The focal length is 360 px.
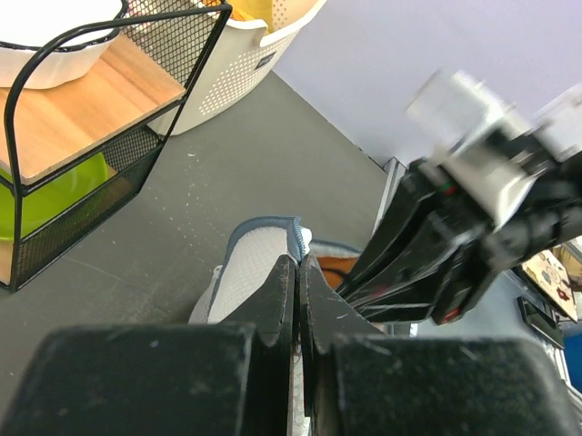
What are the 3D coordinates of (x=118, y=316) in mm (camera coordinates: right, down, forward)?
(-169, 94, 338)

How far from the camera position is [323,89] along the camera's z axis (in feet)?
2.445

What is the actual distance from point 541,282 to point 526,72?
1.764 ft

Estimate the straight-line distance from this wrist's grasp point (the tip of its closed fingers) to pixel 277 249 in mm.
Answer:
29

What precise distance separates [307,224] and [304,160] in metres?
0.136

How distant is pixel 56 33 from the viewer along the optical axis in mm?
200

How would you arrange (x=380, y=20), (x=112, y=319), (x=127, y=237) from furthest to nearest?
(x=380, y=20) > (x=127, y=237) > (x=112, y=319)

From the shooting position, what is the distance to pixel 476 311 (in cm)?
70.6

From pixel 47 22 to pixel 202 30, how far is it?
0.099 meters

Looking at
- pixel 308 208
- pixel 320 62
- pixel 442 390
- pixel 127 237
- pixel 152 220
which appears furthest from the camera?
pixel 320 62

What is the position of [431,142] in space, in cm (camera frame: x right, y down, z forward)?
(29.2, -16.4, 76.0)

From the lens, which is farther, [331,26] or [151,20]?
[331,26]

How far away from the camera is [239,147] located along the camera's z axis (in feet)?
1.802

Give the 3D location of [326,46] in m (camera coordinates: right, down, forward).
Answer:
(0.061, -0.337, 0.692)

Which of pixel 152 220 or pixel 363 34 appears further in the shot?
pixel 363 34

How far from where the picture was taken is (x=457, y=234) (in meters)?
0.176

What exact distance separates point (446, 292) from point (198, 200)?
0.333 m

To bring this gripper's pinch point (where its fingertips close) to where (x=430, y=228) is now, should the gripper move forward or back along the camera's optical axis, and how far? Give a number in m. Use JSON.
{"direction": "forward", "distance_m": 0.039}

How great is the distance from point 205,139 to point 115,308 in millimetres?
271

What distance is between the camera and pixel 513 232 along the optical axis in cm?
19.0

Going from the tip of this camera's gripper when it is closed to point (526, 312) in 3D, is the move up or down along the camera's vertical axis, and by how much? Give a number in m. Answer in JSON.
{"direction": "down", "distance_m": 0.194}

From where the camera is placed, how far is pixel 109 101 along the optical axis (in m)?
0.247

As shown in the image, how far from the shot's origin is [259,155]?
1.860 feet

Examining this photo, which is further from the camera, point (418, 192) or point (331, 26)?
point (331, 26)

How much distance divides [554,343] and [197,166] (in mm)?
874

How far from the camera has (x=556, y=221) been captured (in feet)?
0.683

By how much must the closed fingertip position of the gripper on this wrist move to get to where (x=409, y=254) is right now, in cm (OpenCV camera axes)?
(6.4, 0.1, 5.2)
